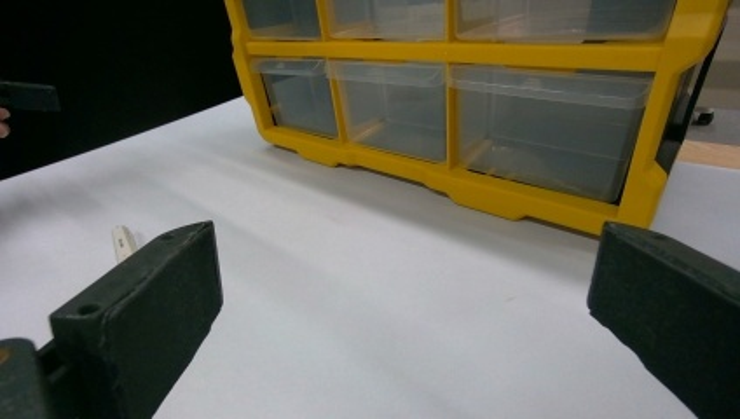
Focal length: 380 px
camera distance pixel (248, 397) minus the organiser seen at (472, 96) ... -7.7 centimetres.
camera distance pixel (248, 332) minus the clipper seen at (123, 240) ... -8.0 centimetres.
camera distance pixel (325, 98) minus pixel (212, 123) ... -20.7 centimetres.
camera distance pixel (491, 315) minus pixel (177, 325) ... 13.0 centimetres.
